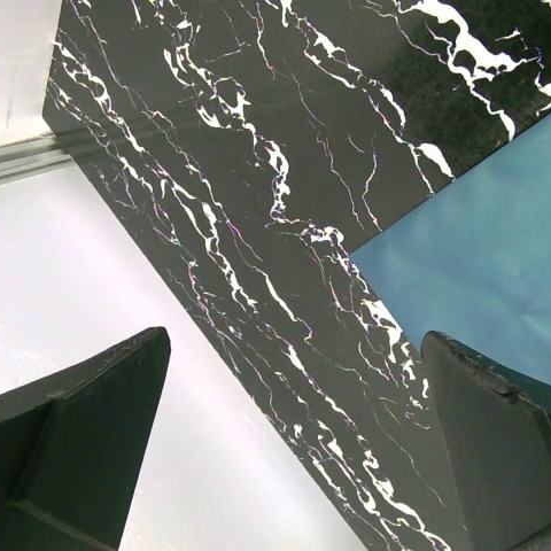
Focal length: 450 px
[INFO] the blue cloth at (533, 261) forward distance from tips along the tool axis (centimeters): 10
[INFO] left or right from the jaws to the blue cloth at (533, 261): right
